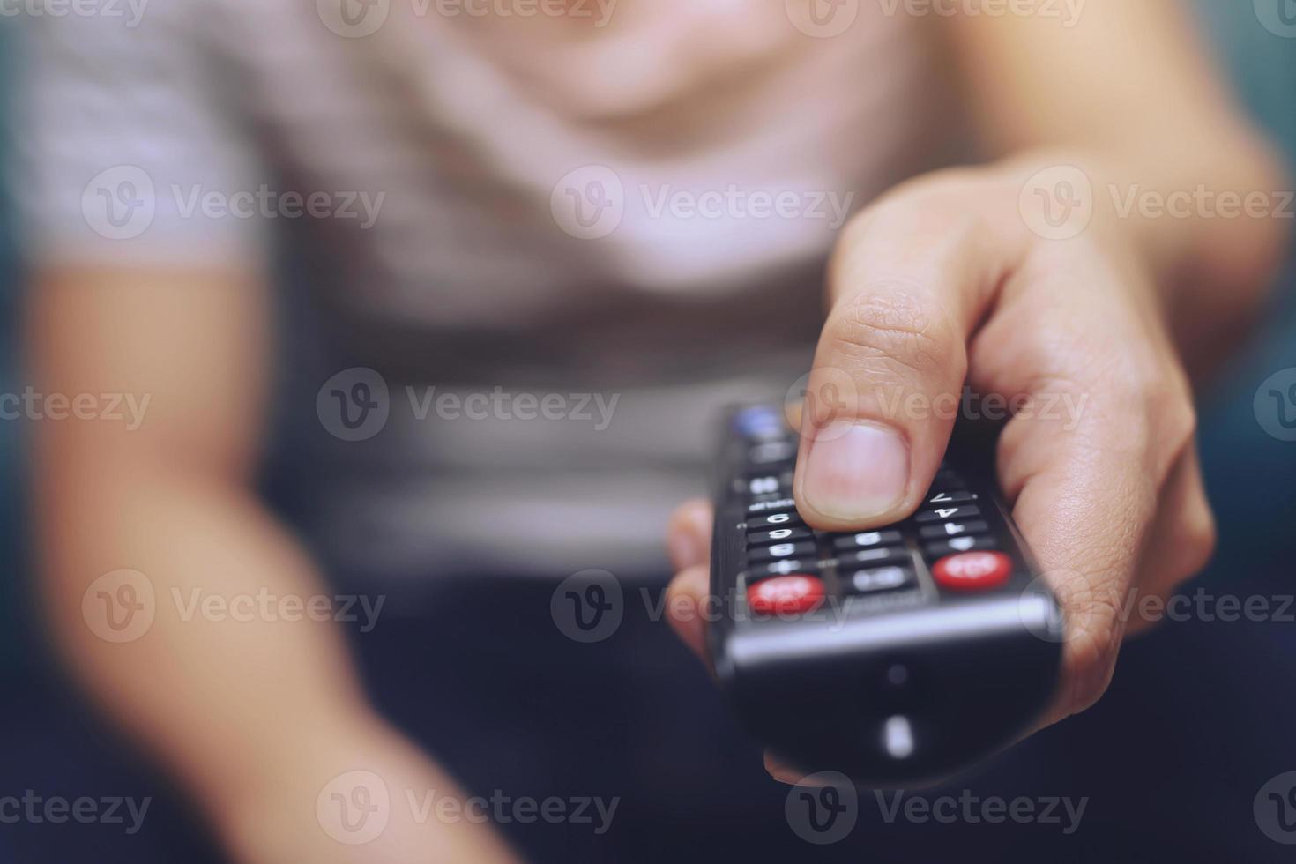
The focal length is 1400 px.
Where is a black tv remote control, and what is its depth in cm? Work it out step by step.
Pixel: (876, 618)
Endpoints: (716, 512), (1031, 719)
Span in pixels = sqrt((1031 - 716)**2 + (719 - 512)**2) = 377 px
Real span ~ 5.3 cm
Depth = focal length * real span / span in pixels = 1400 * 5.3 / 377 = 19.7 cm
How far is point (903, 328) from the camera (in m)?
0.232
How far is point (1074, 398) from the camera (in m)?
0.243
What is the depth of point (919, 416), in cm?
23.1
